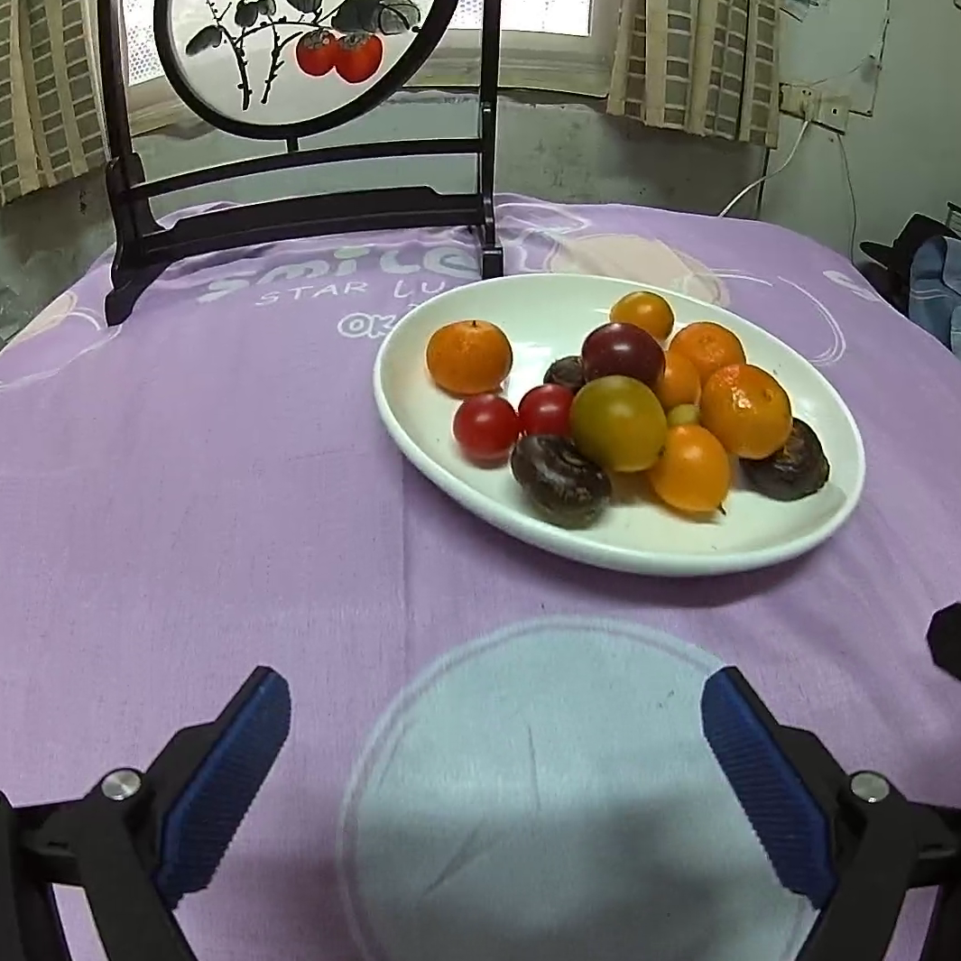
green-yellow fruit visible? Yes
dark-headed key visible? No
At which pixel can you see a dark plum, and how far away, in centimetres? (623, 354), 23 centimeters
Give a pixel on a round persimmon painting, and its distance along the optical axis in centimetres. (305, 81), 33 centimeters
